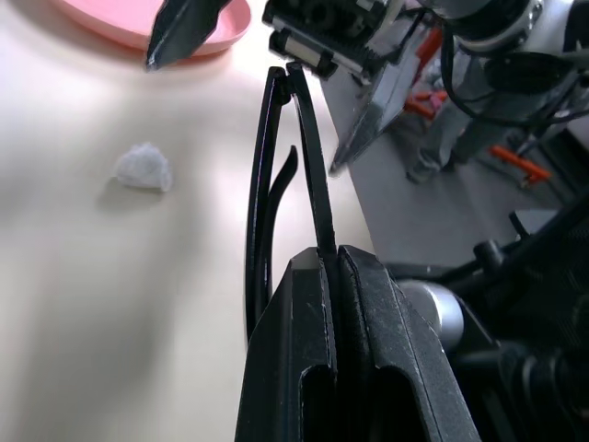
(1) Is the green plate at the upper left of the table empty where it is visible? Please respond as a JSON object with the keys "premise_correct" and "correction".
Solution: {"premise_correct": false, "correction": "The round, plate-like item at the upper left is pink, not green."}
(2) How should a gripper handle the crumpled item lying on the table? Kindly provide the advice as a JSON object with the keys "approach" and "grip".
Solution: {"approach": "Descend slowly from above with the jaws open on either side of the item, taking care not to push it along the table.", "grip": "Close gently until the item is held, as it appears light and soft, and then lift it straight up."}
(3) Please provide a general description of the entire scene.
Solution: A black gripper extends from the bottom of the view over a pale tabletop, on which a small, crumpled whitish item and part of a pink, round dish are visible. Further robotic hardware with dark, pointed fingers appears at the top. Beyond the table edge are a grey floor, orange-red parts and additional dark equipment.
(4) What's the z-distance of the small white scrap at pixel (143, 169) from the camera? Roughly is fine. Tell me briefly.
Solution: The camera sees the small white scrap at pixel (143, 169) at a depth of 23 centimeters.
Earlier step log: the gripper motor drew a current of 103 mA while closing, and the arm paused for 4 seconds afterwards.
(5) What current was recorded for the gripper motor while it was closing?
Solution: It was 103 mA.
